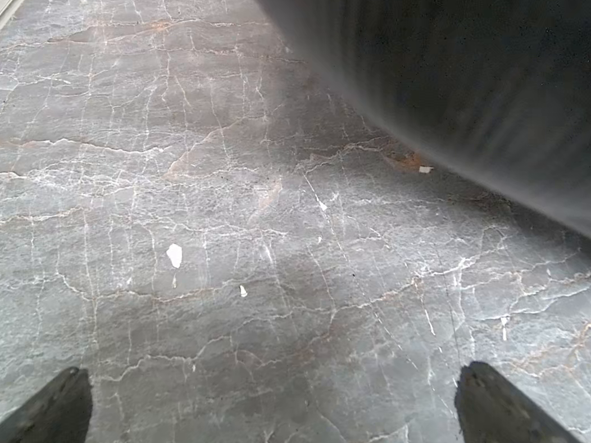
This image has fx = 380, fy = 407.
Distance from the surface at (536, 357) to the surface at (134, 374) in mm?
156
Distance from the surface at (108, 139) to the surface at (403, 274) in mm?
163
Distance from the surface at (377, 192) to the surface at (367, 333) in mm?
66
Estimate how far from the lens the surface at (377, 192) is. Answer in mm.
191
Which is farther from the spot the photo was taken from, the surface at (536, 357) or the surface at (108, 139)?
surface at (108, 139)
